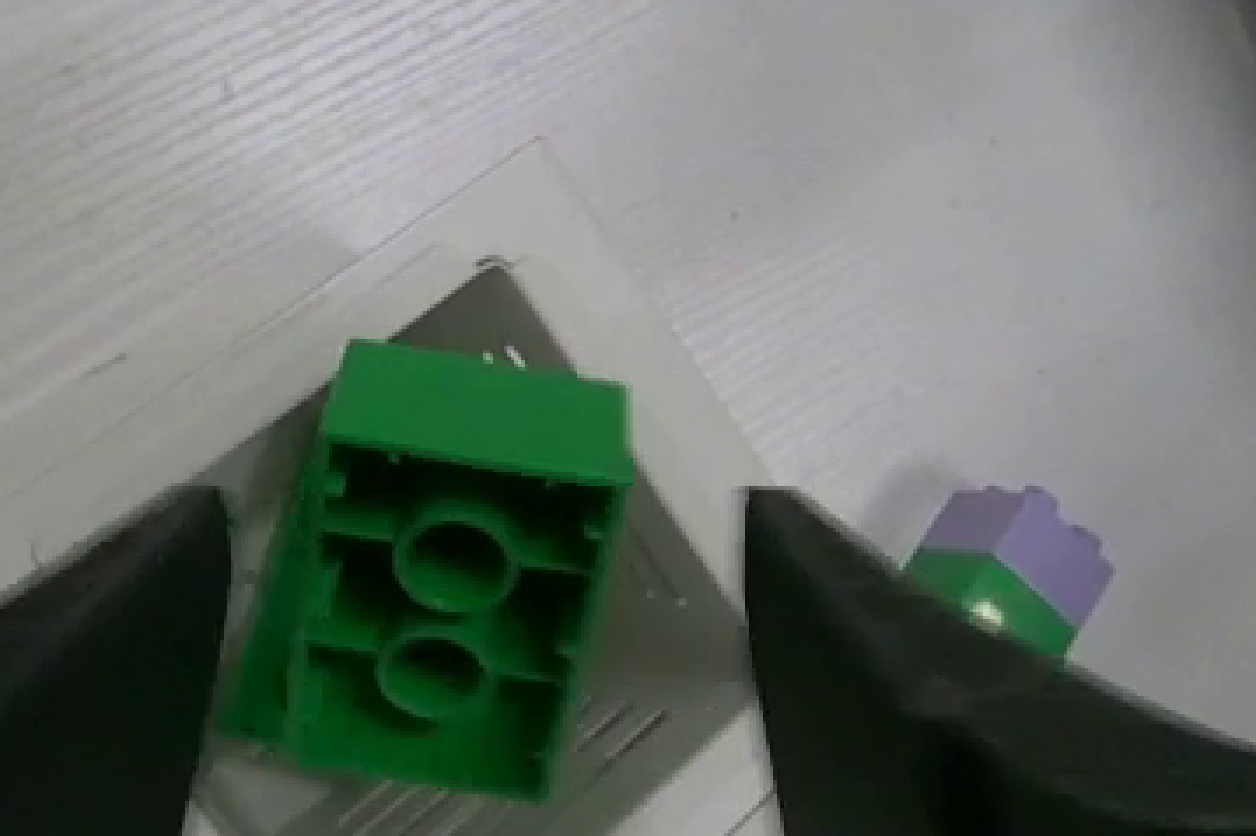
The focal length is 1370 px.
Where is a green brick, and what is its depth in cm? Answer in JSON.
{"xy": [977, 575], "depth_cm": 32.5}
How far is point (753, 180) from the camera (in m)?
0.348
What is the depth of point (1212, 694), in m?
0.380
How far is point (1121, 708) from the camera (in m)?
0.086
